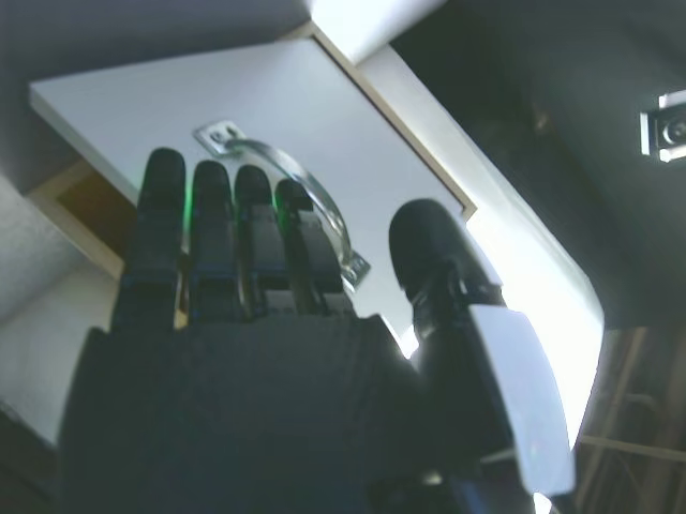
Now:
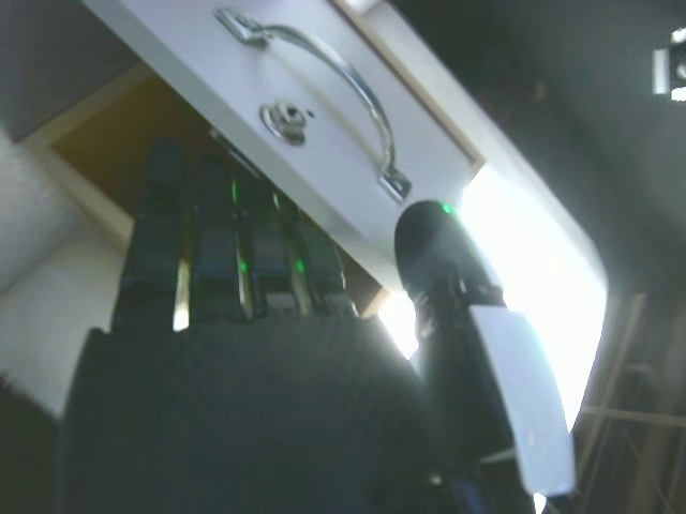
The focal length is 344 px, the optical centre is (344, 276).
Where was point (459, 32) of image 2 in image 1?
[461, 71]
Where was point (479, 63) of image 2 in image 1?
[480, 101]
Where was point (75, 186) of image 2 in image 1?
[76, 237]
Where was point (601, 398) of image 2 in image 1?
[601, 428]
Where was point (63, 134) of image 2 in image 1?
[68, 186]
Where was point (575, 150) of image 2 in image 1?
[572, 188]
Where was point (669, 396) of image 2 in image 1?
[670, 429]
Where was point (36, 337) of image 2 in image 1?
[34, 366]
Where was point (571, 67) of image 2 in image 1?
[569, 109]
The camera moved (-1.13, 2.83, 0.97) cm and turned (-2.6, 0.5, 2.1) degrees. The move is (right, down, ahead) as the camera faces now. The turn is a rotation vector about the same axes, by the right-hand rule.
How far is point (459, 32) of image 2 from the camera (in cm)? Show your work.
In image 1: (461, 71)
Lens distortion: too large to triangulate
Depth by eye ≈ 72.1 cm
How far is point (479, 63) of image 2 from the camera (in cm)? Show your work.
In image 1: (480, 101)
Lens distortion: too large to triangulate
Depth by eye ≈ 74.0 cm
